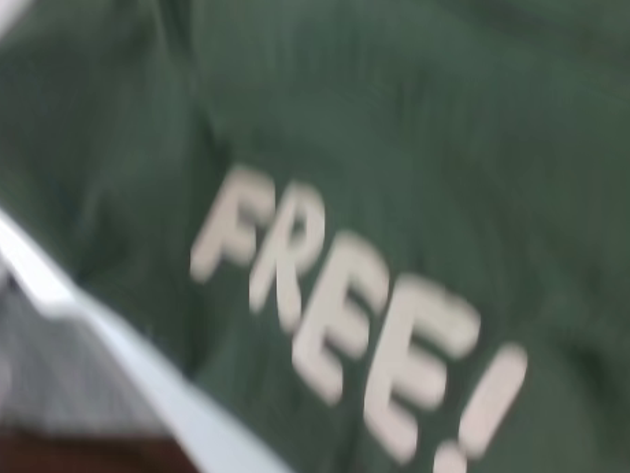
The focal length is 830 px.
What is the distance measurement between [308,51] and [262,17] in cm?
4.0

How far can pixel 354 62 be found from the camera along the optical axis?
0.351m

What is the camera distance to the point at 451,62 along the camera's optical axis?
1.023 feet

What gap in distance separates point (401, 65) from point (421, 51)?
1.1 centimetres

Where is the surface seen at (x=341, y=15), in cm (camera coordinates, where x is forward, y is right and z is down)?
(35.8, 1.2, -9.5)

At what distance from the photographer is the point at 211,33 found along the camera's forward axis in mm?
422

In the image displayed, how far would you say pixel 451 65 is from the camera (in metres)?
0.312

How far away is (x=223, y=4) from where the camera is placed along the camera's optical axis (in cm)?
41.7

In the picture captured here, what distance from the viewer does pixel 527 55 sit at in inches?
11.28

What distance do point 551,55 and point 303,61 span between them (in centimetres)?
12.5

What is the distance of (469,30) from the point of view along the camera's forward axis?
306mm

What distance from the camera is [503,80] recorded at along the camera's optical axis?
11.54 inches

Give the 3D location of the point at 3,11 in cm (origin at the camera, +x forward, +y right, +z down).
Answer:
(63.1, -23.4, -16.9)

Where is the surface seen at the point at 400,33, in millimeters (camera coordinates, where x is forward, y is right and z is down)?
(333, 34, -81)

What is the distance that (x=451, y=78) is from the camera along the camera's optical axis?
12.24 inches
